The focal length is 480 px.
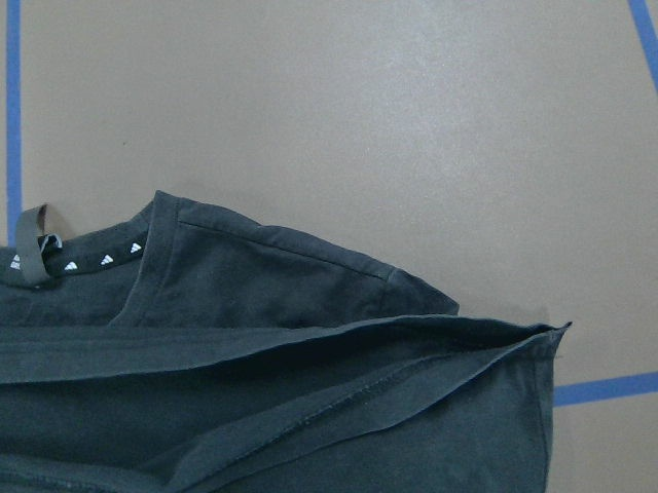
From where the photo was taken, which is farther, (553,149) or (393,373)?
(553,149)

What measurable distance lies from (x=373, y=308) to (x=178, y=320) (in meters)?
0.110

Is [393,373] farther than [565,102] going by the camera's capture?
No

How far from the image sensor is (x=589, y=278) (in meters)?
0.256

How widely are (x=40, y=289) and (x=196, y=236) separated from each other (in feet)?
0.325

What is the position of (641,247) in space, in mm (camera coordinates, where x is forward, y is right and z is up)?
(257, 168, -1)

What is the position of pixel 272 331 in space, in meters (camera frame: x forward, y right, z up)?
(0.258, -0.031, -0.047)

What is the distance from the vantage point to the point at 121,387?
25.9 cm

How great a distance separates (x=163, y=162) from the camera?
291mm

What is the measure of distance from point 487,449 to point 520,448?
0.055 ft

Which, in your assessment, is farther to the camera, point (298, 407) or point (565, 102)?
point (565, 102)

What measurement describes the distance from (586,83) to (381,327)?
187 mm

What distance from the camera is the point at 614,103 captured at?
0.900 ft

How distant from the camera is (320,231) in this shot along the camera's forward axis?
0.275m

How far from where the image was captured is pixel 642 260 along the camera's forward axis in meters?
0.255

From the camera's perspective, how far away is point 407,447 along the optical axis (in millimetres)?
241

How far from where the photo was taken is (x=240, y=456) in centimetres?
24.2

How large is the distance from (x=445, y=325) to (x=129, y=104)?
234mm

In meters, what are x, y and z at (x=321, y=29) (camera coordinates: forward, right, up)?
(0.300, -0.006, 0.136)

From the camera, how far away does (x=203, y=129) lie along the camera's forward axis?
293 mm

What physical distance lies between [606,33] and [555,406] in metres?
0.219
